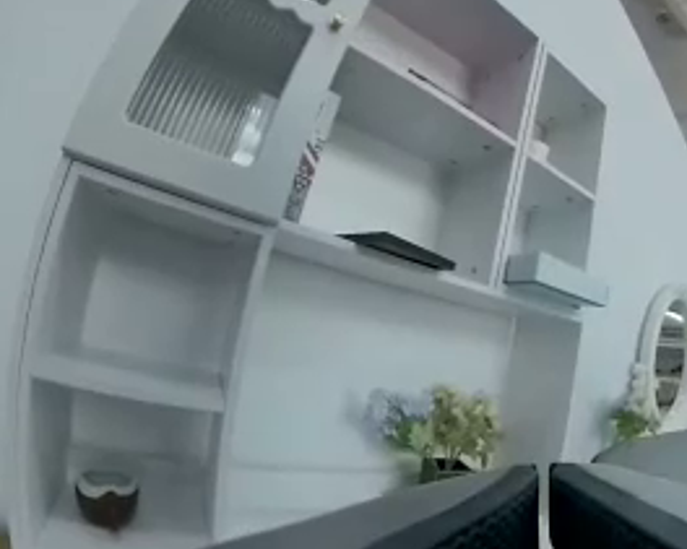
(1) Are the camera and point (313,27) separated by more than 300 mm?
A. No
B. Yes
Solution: B. Yes
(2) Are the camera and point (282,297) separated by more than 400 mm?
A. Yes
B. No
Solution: A. Yes
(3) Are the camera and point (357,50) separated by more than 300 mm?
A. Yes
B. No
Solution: A. Yes
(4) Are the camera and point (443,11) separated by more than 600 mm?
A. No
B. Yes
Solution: B. Yes
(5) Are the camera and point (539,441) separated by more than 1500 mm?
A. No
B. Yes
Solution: A. No
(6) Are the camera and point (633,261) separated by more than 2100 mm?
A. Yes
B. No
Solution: B. No
